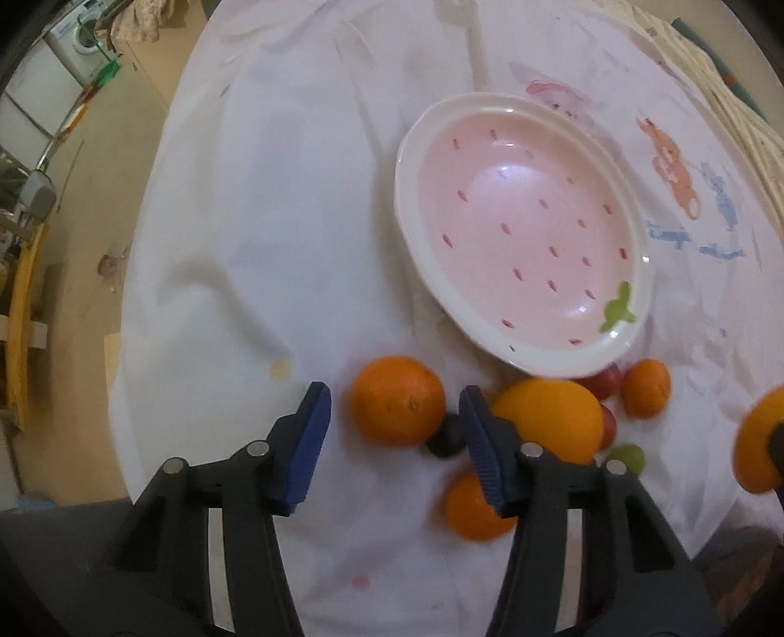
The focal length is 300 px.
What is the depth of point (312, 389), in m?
0.11
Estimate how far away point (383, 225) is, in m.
0.16
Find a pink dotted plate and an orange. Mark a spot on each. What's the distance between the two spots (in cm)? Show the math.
Pink dotted plate: pixel (521, 224), depth ≈ 18.3 cm
Orange: pixel (398, 399), depth ≈ 11.9 cm
Offset across the image ≈ 12.6 cm
Depth offset = 18.3 - 11.9 = 6.4 cm
Total distance = √(offset across the image² + depth offset²) = √(12.6² + 6.4²) = 14.1 cm
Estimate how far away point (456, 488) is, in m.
0.13
